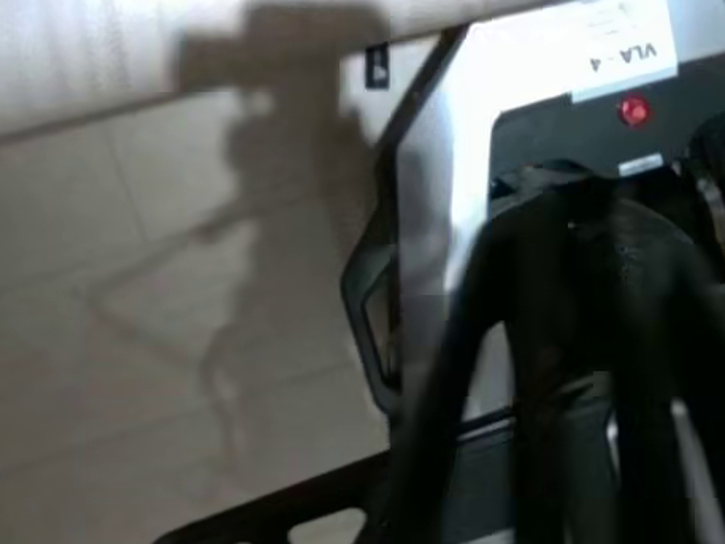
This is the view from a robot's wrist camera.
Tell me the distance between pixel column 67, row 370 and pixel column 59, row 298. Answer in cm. 8.7cm.
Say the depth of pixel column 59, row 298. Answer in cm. 119.3cm.
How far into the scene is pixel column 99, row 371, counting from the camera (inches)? 48.3in.
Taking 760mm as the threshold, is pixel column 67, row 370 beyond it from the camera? Yes.
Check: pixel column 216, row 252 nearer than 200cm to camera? Yes.
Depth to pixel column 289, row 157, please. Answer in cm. 115.2cm.
